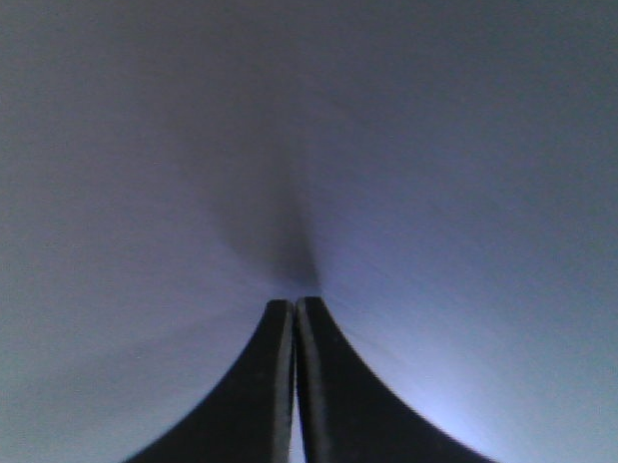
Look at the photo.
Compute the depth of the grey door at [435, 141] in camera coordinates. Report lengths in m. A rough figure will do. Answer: 0.11 meters
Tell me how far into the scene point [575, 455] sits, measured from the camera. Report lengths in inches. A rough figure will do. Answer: 5 inches
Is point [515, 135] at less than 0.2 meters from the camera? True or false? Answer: true
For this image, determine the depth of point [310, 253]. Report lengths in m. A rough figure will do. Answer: 0.12 meters
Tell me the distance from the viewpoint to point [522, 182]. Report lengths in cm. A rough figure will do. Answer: 11 centimeters
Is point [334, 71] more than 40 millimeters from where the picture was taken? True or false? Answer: true
